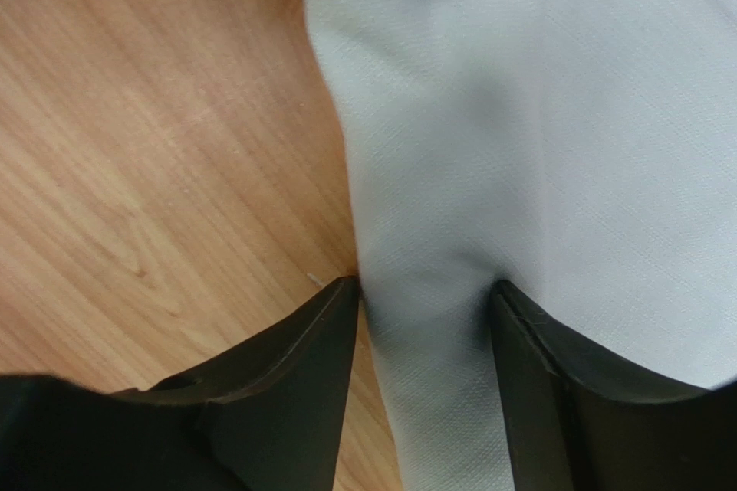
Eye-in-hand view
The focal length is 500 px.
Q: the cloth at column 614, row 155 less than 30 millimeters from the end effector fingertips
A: Nope
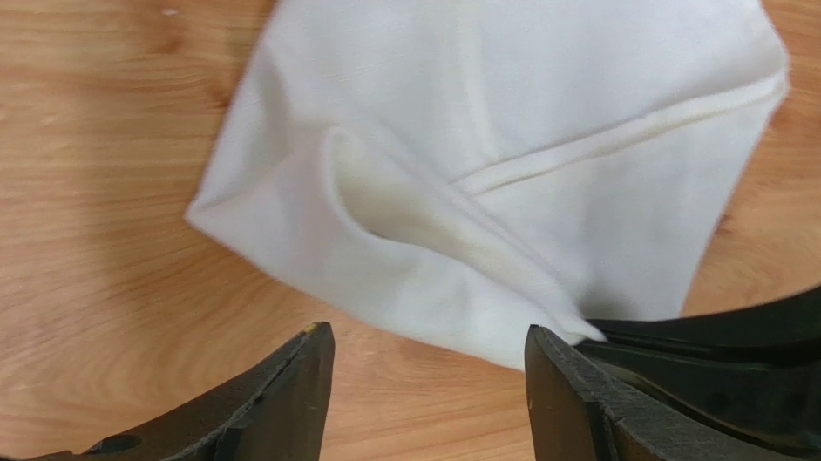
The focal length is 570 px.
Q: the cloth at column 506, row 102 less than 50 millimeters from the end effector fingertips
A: Nope
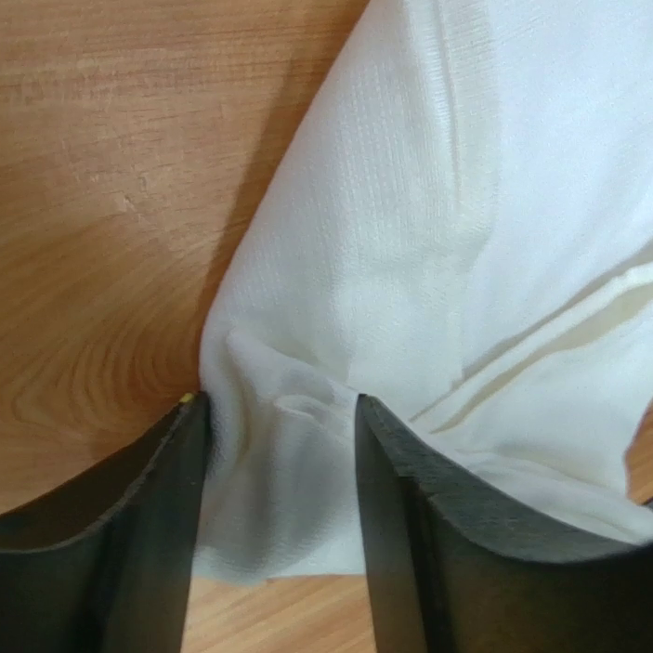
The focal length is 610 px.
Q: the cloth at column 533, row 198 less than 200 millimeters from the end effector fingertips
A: Yep
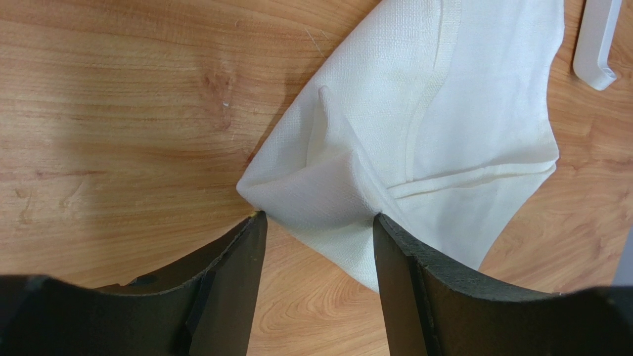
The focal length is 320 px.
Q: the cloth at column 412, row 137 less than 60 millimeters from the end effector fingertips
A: Nope
